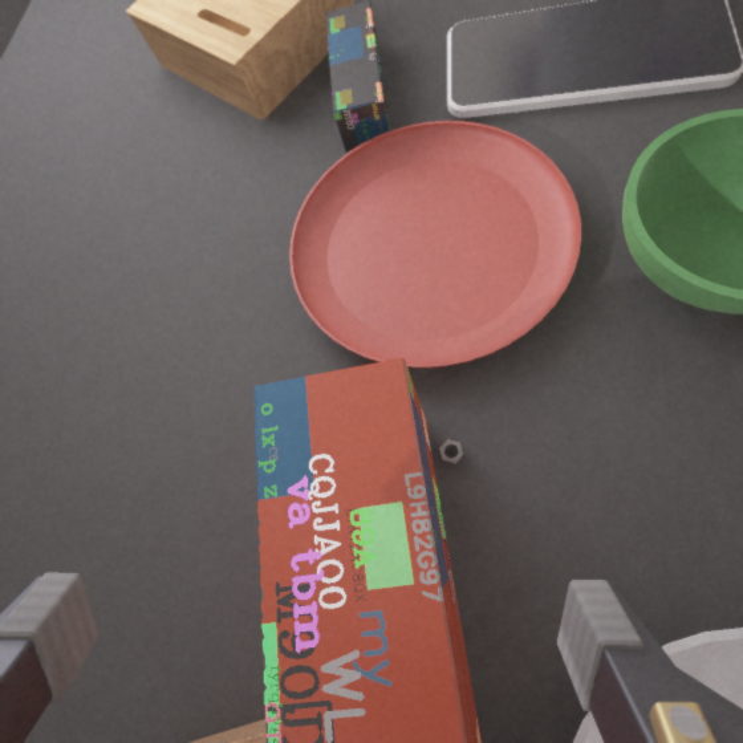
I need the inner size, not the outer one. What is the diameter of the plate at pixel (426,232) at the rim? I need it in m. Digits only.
0.147
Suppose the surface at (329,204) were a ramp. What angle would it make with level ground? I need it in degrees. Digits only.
21
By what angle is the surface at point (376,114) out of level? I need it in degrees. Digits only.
90
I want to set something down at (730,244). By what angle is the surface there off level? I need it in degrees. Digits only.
0
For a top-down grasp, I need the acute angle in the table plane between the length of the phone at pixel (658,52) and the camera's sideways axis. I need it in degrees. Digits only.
3
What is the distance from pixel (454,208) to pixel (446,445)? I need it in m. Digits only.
0.132
